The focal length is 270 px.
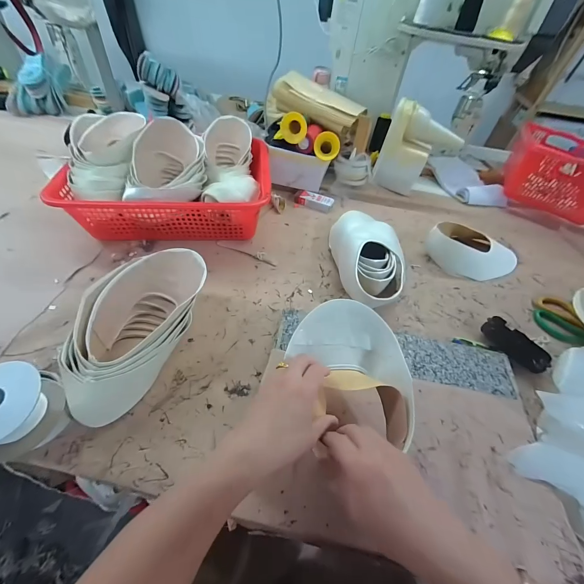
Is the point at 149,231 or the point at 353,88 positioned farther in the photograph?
the point at 353,88

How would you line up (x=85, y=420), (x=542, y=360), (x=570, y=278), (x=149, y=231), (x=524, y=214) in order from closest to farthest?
(x=85, y=420)
(x=542, y=360)
(x=149, y=231)
(x=570, y=278)
(x=524, y=214)

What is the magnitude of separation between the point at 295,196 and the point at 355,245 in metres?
0.287

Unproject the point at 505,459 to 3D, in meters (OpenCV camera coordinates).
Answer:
(0.286, 0.224, 0.363)

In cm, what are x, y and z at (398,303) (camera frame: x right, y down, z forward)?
(21.6, 2.3, 55.2)

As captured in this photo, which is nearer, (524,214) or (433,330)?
(433,330)

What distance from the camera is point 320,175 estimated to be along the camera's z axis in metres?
0.727

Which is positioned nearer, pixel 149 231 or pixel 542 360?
pixel 542 360

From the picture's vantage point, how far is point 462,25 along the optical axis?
649 millimetres

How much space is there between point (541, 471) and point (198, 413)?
0.466 meters

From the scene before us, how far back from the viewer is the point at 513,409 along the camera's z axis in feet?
1.339

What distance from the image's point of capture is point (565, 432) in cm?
37.0

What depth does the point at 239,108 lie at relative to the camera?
3.413 ft

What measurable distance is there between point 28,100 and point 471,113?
52.93 inches

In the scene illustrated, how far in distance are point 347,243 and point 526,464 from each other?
1.426ft

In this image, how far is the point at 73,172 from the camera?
20.80 inches

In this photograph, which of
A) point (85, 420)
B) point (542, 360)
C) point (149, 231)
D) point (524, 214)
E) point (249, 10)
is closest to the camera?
point (85, 420)

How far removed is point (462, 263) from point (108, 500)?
3.123ft

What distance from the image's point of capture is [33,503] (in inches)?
32.19

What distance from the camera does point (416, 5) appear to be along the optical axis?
0.657 m

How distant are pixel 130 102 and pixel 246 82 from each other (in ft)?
6.064

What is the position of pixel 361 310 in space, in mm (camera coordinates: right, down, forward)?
(100, 27, 393)

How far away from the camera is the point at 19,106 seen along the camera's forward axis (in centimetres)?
82.7
